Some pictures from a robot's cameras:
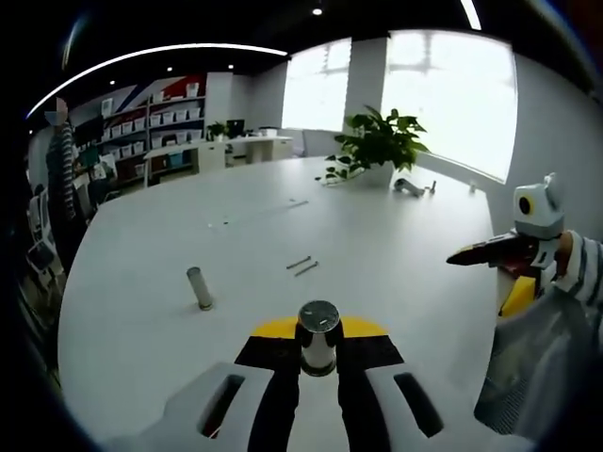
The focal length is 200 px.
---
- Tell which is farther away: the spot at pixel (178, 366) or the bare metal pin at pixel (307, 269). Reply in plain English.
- Of the spot at pixel (178, 366) and the bare metal pin at pixel (307, 269), the more distant from the viewpoint is the bare metal pin at pixel (307, 269).
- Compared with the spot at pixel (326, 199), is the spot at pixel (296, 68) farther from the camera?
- Yes.
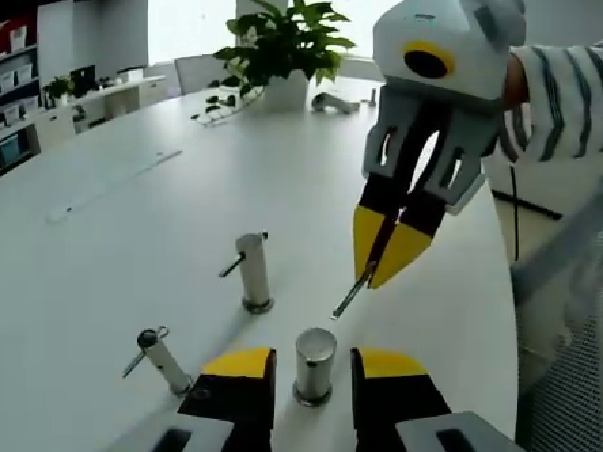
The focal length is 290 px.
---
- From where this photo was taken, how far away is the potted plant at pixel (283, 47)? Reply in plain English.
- By my estimate, the potted plant at pixel (283, 47) is 71.1 cm from the camera.
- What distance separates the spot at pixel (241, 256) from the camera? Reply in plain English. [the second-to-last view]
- The spot at pixel (241, 256) appears at a camera distance of 35.0 cm.
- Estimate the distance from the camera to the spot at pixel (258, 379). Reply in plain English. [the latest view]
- Seen from the camera, the spot at pixel (258, 379) lies at a depth of 8.6 cm.
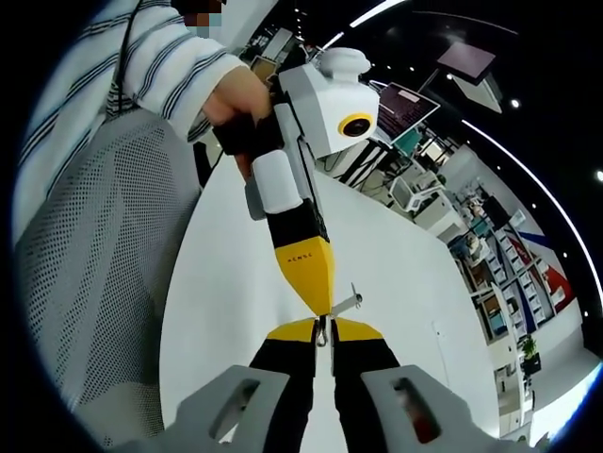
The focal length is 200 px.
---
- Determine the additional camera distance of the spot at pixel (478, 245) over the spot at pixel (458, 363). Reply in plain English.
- Subtracting the depth of the spot at pixel (458, 363) from that of the spot at pixel (478, 245) gives 277.0 cm.
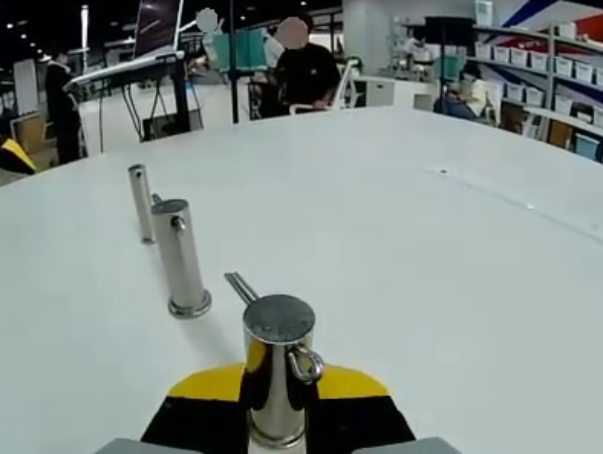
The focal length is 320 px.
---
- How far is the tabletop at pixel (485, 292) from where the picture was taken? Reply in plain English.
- In camera coordinates, the tabletop at pixel (485, 292) has a depth of 19.2 cm.
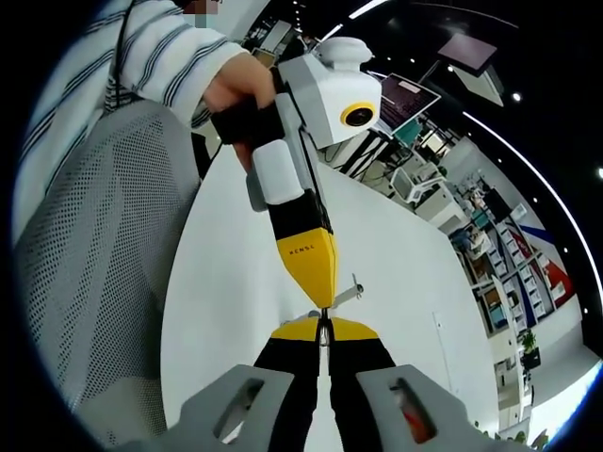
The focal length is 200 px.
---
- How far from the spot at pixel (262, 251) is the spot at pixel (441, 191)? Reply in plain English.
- The real-world distance between the spot at pixel (441, 191) and the spot at pixel (262, 251) is approximately 360.3 cm.
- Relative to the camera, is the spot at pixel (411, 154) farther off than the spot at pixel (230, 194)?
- Yes.
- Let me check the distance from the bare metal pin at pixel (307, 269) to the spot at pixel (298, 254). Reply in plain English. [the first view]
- The actual distance between the bare metal pin at pixel (307, 269) and the spot at pixel (298, 254) is close to 4.4 cm.
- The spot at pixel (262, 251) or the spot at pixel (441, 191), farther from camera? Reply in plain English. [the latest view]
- Of the spot at pixel (262, 251) and the spot at pixel (441, 191), the more remote from the camera is the spot at pixel (441, 191).
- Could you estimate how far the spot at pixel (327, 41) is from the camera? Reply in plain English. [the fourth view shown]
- The spot at pixel (327, 41) is at a depth of 539.7 cm.
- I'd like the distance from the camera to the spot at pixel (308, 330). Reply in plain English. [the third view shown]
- The estimated depth of the spot at pixel (308, 330) from the camera is 9.2 cm.
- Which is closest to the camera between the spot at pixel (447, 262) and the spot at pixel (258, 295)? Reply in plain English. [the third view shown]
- Depth-wise, of the spot at pixel (447, 262) and the spot at pixel (258, 295), the nearer is the spot at pixel (258, 295).
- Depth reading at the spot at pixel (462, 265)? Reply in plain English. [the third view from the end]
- Measured from the camera, the spot at pixel (462, 265) is 358.5 cm away.
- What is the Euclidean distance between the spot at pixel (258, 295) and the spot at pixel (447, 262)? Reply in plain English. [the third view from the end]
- In the real scene, the spot at pixel (258, 295) and the spot at pixel (447, 262) are separated by 91.7 cm, point to point.
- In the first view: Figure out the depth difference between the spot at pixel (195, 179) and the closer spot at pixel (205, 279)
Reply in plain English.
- The depth offset of the spot at pixel (195, 179) relative to the spot at pixel (205, 279) is 48.3 cm.
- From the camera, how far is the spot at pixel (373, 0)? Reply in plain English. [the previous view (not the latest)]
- The spot at pixel (373, 0) appears at a camera distance of 491.5 cm.
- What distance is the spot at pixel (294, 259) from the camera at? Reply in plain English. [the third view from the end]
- The camera sees the spot at pixel (294, 259) at a depth of 10.4 cm.
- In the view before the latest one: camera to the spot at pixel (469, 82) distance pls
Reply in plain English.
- The distance between the camera and the spot at pixel (469, 82) comes out to 359.6 cm.
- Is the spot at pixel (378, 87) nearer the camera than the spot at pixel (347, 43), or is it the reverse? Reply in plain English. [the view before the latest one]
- Of the spot at pixel (378, 87) and the spot at pixel (347, 43), nearest the camera position is the spot at pixel (378, 87).
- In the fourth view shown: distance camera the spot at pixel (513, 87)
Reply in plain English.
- The range from the camera to the spot at pixel (513, 87) is 391.2 cm.
